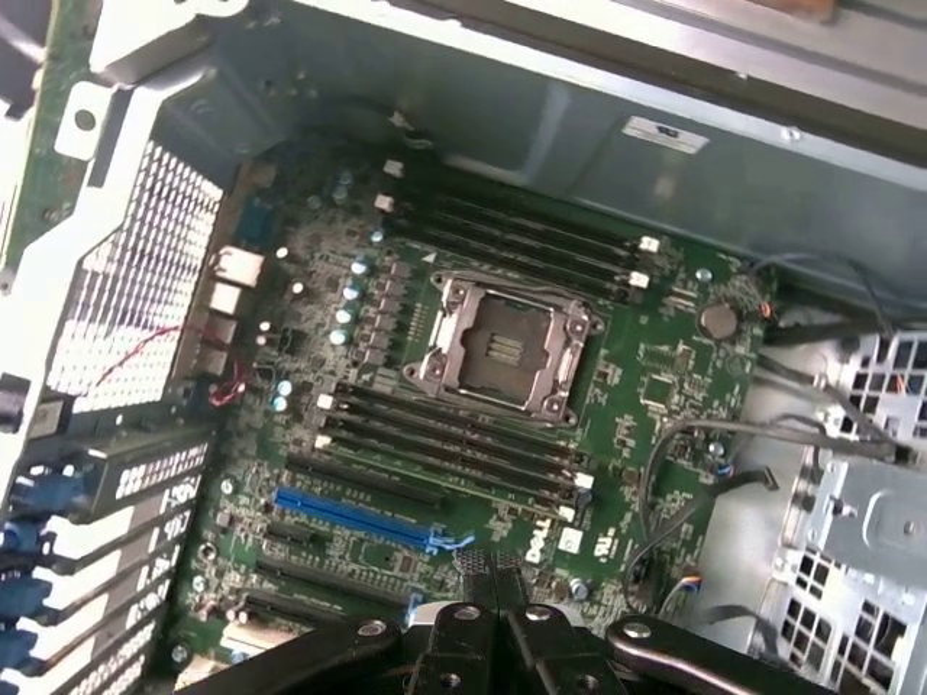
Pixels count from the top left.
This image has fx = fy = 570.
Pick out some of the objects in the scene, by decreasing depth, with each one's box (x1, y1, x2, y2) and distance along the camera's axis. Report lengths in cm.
black memory slot: [384, 219, 629, 301], 33.0 cm
red wire: [91, 326, 245, 407], 32.9 cm
silver CPU socket: [403, 272, 604, 426], 32.9 cm
black memory slot: [322, 416, 572, 492], 32.8 cm
green motherboard: [168, 138, 771, 663], 32.6 cm
black memory slot: [335, 382, 588, 471], 32.6 cm
black memory slot: [345, 401, 565, 476], 32.6 cm
black cable: [758, 355, 897, 446], 32.6 cm
black cable: [621, 468, 778, 612], 32.5 cm
black memory slot: [330, 431, 574, 510], 32.5 cm
black memory slot: [287, 455, 445, 510], 32.0 cm
black memory slot: [245, 589, 342, 627], 31.9 cm
black memory slot: [255, 555, 407, 608], 31.9 cm
black memory slot: [264, 521, 323, 547], 31.8 cm
blue expansion slot: [274, 488, 475, 555], 31.5 cm
black cable: [749, 252, 895, 337], 30.2 cm

